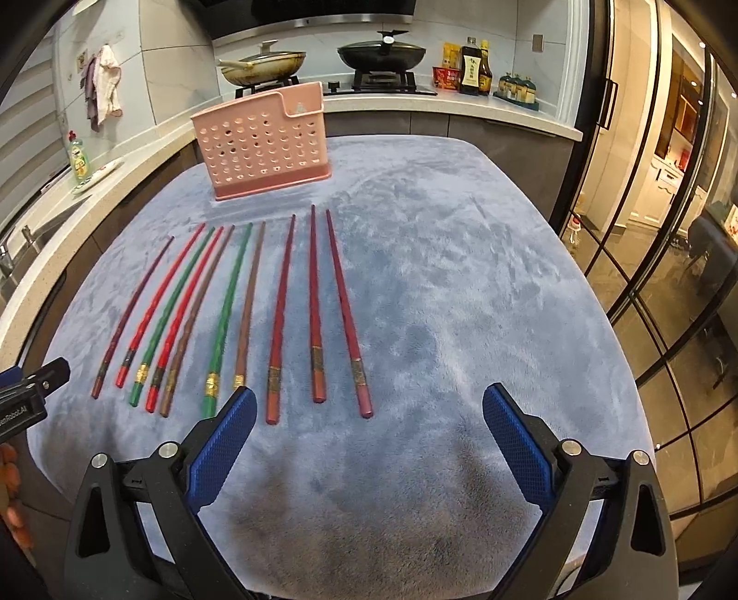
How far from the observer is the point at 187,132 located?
60.1 centimetres

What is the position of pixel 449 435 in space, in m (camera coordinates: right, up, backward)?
(0.047, -0.075, -0.155)

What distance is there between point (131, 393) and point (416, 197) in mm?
371

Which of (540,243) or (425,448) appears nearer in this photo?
(425,448)

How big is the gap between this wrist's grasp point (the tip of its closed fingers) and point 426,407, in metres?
0.06

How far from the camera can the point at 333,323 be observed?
215 mm

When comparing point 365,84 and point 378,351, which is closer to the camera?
point 378,351

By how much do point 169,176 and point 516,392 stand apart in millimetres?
867

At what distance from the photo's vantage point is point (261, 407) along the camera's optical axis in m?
0.17

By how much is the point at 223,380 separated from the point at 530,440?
0.633ft

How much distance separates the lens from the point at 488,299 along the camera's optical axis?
0.731ft

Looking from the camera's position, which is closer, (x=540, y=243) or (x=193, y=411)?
(x=193, y=411)

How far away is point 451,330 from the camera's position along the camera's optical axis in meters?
0.20

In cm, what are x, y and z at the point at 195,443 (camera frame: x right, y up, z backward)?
(-5.5, -4.1, -7.0)

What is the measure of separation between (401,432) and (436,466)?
30 millimetres

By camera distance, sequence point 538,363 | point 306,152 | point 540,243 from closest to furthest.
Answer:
point 538,363, point 540,243, point 306,152

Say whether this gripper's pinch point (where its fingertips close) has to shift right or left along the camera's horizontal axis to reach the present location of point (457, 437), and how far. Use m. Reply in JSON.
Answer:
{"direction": "right", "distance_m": 0.051}

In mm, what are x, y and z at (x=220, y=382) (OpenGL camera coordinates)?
(-110, -53, -183)

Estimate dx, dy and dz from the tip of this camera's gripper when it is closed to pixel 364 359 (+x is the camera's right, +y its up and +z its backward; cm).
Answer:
(-0.5, 0.3, -6.4)

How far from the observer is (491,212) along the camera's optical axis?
31.3 cm

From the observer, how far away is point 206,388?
17.9 cm

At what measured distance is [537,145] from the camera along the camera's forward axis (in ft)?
2.44

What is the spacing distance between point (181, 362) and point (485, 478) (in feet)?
0.77

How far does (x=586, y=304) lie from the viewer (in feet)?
0.71

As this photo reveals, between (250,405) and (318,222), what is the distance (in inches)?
9.46

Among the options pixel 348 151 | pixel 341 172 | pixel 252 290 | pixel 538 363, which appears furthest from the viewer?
pixel 348 151

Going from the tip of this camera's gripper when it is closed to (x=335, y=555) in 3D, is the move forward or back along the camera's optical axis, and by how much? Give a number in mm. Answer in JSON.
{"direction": "back", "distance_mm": 18}
